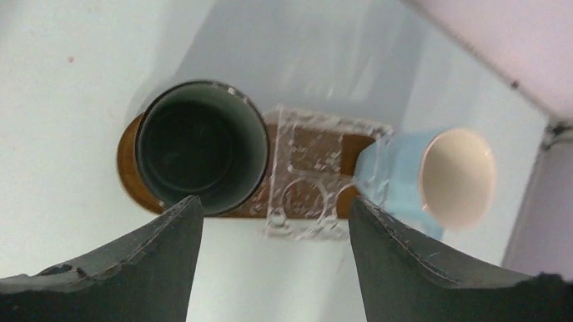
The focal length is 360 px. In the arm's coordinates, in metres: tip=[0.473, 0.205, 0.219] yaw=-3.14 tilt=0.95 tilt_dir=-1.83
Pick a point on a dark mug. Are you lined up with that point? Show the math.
Dark mug: at (203, 146)
Spot straight below the gripper: (206, 184)
Offset right in the image ≈ -0.003 m
Offset up in the image ≈ 0.034 m
Image right, in the arm's axes = (cos(yaw), sin(yaw)) = (cos(-3.14), sin(-3.14)) = (-1.000, -0.002)
Image up, in the arm's axes = (-sin(yaw), cos(yaw)) = (0.002, -1.000)
Move = offset right × image right + offset up × image up = -0.003 × (-1.000, -0.002) + 0.034 × (0.002, -1.000) = (0.003, -0.034) m
Target = tip + move = (0.473, 0.205) + (0.003, -0.034) = (0.476, 0.171) m
Length of the move = √(0.003² + (-0.034)²) = 0.034 m
Lined up (within 0.02 m)? 0.034 ≥ 0.02, so no
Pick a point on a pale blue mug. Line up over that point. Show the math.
Pale blue mug: at (448, 184)
Spot straight below the gripper: (206, 184)
Offset right in the image ≈ 0.186 m
Offset up in the image ≈ 0.001 m
Image right, in the arm's axes = (cos(yaw), sin(yaw)) = (cos(-3.14), sin(-3.14)) = (-1.000, -0.002)
Image up, in the arm's axes = (-sin(yaw), cos(yaw)) = (0.002, -1.000)
Move = offset right × image right + offset up × image up = 0.186 × (-1.000, -0.002) + 0.001 × (0.002, -1.000) = (-0.186, -0.001) m
Target = tip + move = (0.473, 0.205) + (-0.186, -0.001) = (0.287, 0.204) m
Length of the move = √((-0.186)² + (-0.001)²) = 0.186 m
Lined up already (within 0.02 m)? 0.186 ≥ 0.02, so no
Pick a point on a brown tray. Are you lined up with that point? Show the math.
Brown tray: at (253, 208)
Spot straight below the gripper: (206, 184)
Offset right in the image ≈ 0.044 m
Offset up in the image ≈ -0.023 m
Image right, in the arm's axes = (cos(yaw), sin(yaw)) = (cos(-3.14), sin(-3.14)) = (-1.000, -0.002)
Image up, in the arm's axes = (-sin(yaw), cos(yaw)) = (0.002, -1.000)
Move = offset right × image right + offset up × image up = 0.044 × (-1.000, -0.002) + (-0.023) × (0.002, -1.000) = (-0.044, 0.023) m
Target = tip + move = (0.473, 0.205) + (-0.044, 0.023) = (0.429, 0.228) m
Length of the move = √((-0.044)² + 0.023²) = 0.050 m
Lined up (within 0.02 m)? 0.050 ≥ 0.02, so no
